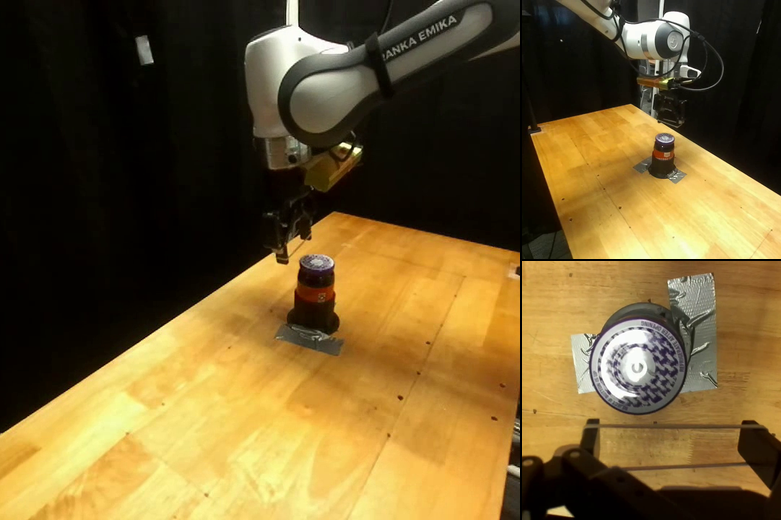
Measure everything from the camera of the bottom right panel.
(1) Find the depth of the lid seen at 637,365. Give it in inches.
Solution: 6.6
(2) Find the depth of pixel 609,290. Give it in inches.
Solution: 11.4
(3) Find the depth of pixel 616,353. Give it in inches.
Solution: 6.5
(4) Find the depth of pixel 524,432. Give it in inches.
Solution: 12.9
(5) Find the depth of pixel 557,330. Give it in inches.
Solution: 11.8
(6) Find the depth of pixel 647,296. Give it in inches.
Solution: 11.5
